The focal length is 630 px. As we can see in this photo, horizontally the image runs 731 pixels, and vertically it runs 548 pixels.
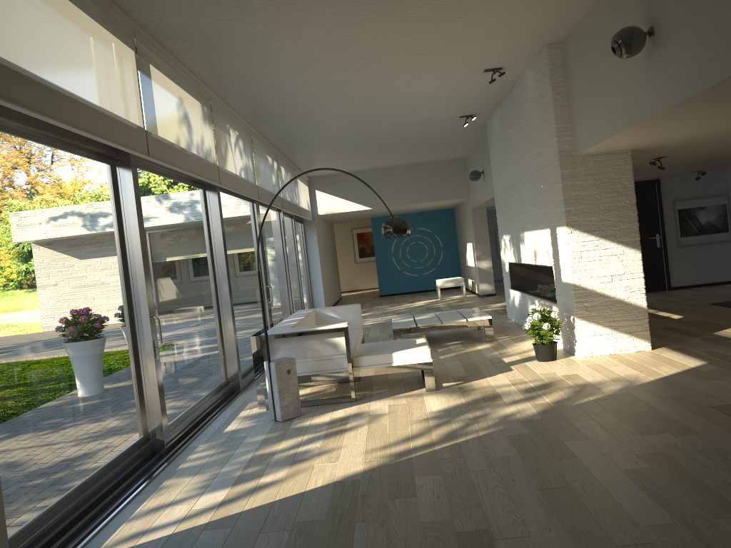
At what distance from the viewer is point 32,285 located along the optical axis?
328 centimetres

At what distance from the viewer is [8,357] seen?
301 centimetres

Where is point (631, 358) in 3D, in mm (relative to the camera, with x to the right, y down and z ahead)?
(2463, 859, 5864)

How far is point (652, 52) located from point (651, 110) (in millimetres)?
376

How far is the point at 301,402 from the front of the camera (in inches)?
213

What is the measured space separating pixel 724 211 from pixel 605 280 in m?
6.30

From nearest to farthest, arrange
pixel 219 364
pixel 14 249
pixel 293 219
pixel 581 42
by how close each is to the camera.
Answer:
pixel 14 249 → pixel 581 42 → pixel 219 364 → pixel 293 219

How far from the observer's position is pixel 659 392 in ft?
15.1

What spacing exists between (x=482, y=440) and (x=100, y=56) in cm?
333

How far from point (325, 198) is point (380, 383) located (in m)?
8.38

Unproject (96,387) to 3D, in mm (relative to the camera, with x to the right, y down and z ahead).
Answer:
(-1630, 738, 3829)

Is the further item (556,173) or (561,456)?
(556,173)

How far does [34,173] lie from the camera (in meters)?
3.42

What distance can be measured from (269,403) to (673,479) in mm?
3026

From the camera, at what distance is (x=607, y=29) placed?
4.92 meters

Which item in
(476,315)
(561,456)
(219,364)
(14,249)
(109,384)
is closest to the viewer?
(14,249)

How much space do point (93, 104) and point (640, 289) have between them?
503 cm

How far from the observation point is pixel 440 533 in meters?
2.75

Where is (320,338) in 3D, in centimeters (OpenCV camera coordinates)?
(-39, 63, 547)

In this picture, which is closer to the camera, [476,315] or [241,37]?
[241,37]

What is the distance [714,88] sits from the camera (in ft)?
11.8

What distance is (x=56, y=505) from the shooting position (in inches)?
128
